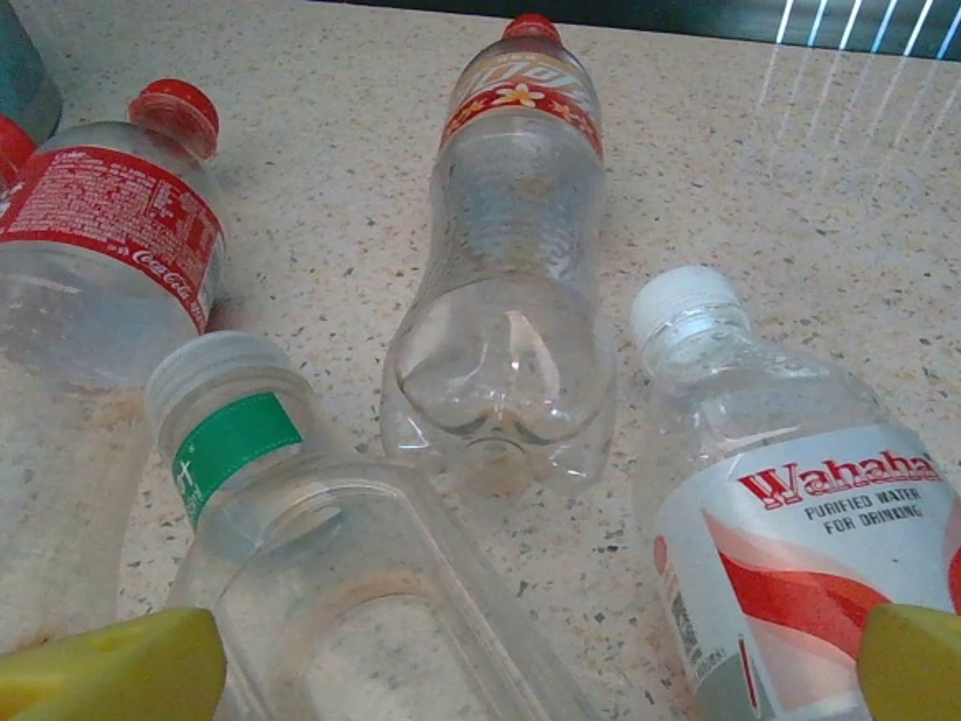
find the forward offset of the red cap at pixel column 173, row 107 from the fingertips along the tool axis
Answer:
about 8 in
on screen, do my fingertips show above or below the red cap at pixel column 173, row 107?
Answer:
below
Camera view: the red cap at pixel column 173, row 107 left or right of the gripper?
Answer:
left
